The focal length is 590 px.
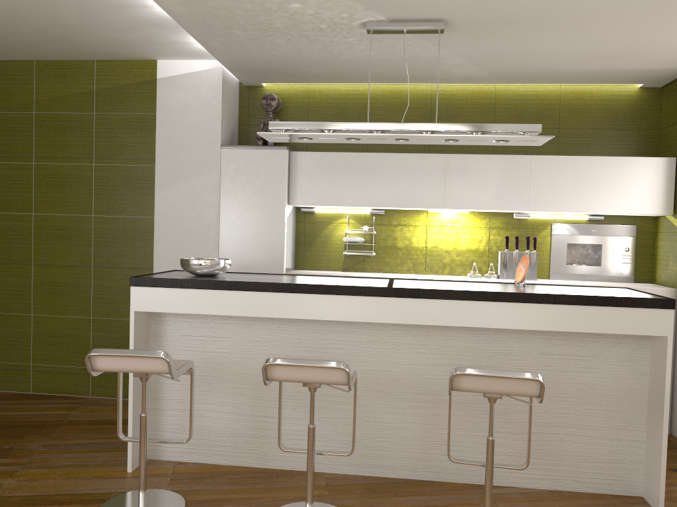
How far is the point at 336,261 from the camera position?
16.5 ft

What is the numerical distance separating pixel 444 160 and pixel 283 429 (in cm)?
239

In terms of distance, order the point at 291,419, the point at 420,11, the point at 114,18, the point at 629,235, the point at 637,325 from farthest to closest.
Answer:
the point at 629,235, the point at 114,18, the point at 291,419, the point at 420,11, the point at 637,325

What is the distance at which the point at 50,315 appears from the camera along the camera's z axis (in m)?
4.85

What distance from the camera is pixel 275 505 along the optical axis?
3.04m

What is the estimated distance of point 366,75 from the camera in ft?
15.2

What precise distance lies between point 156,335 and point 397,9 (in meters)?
2.36

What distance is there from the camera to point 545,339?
3301 millimetres

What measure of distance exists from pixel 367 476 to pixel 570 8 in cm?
285

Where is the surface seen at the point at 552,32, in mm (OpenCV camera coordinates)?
(1284, -1331, 3519)

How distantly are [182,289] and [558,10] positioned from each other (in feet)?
8.47

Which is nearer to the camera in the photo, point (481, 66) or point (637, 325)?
point (637, 325)

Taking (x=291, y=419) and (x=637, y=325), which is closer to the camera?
(x=637, y=325)

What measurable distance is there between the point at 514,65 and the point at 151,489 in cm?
363

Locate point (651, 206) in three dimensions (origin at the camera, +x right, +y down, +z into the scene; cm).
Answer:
(236, -35, 443)

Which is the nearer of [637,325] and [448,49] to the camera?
[637,325]

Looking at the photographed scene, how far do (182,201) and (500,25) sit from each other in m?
2.69

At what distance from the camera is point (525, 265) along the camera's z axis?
3.56m

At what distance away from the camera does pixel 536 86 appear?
4.81 meters

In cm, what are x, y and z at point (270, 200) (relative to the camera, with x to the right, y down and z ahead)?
(-53, -42, 461)

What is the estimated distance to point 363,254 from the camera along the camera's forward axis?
4901mm

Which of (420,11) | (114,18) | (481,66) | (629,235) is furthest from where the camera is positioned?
(629,235)

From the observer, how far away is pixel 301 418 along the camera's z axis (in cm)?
347
